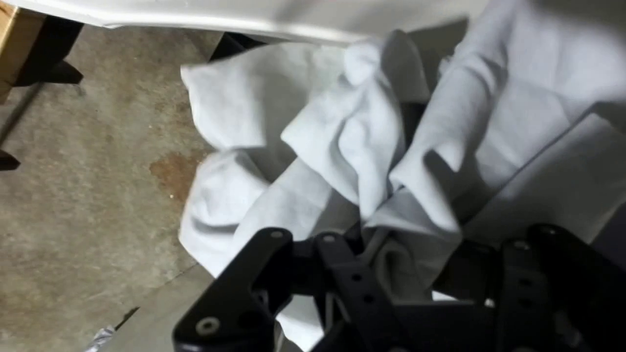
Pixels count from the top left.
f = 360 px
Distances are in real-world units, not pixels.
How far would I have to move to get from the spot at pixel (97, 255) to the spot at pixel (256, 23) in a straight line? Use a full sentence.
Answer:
A straight line from the spot at pixel (97, 255) to the spot at pixel (256, 23) would be 1.41 meters long.
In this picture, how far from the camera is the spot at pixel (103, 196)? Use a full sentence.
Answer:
From where the picture was taken, the spot at pixel (103, 196) is about 1.23 meters away.
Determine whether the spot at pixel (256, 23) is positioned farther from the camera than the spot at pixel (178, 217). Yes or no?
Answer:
No
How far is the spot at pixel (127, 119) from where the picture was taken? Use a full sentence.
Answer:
Relative to the camera, the spot at pixel (127, 119) sits at a depth of 1.14 meters.
